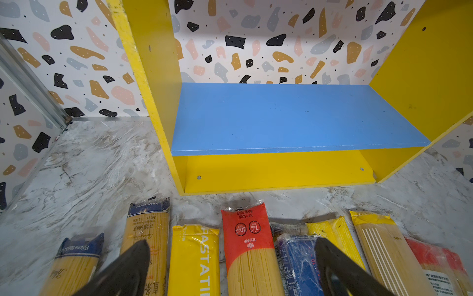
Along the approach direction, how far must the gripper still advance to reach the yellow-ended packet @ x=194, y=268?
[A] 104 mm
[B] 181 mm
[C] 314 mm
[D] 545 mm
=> A
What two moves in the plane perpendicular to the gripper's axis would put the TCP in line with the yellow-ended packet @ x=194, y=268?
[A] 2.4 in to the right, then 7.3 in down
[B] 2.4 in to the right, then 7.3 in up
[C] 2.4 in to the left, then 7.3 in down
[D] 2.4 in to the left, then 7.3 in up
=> C
